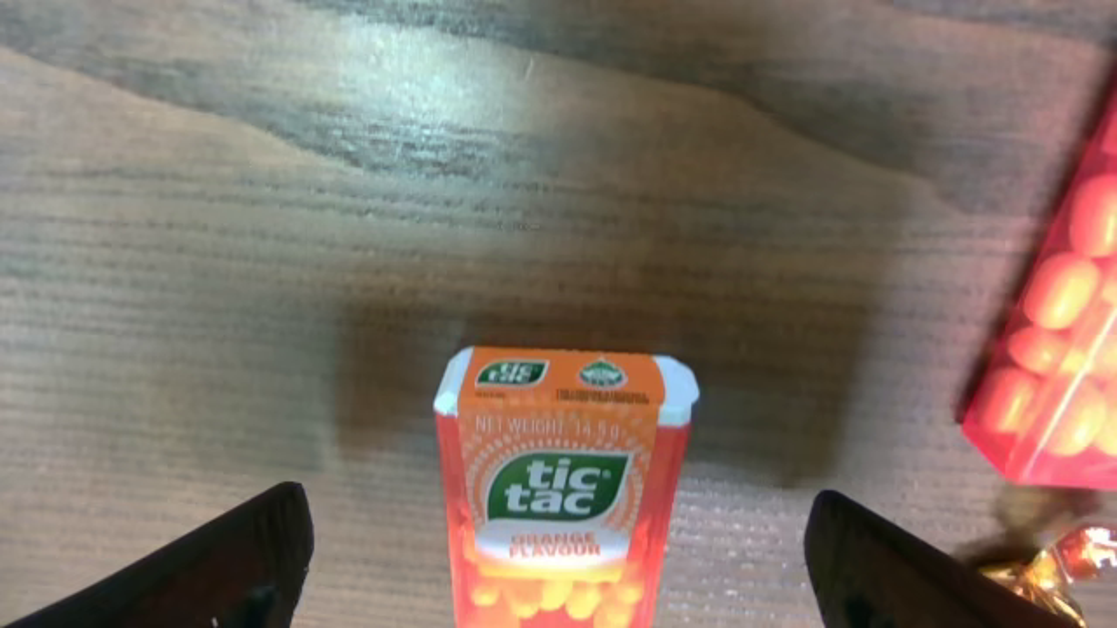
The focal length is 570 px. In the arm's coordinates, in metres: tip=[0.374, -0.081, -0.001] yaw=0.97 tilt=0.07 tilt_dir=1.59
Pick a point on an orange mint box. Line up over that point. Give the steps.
Orange mint box: pixel (568, 498)
Spot straight below the gripper: (547, 524)
Gap right in the picture ~ 0.003 m
Gap up in the picture ~ 0.009 m
Picture right, in the arm's axes = (cos(yaw), sin(yaw)) = (cos(0.97), sin(0.97)) = (0.565, 0.825)
Picture up, in the arm's axes = (-sin(yaw), cos(yaw)) = (-0.825, 0.565)
Move = gap right * picture right + gap up * picture up = 0.003 * (0.565, 0.825) + 0.009 * (-0.825, 0.565) = (-0.006, 0.008) m
Target = tip + move = (0.374, -0.081) + (-0.006, 0.008) = (0.368, -0.073) m
Distance to move = sqrt((-0.006)**2 + 0.008**2) = 0.010 m
Lined up before moving (within 0.02 m)? 0.010 < 0.02, so yes
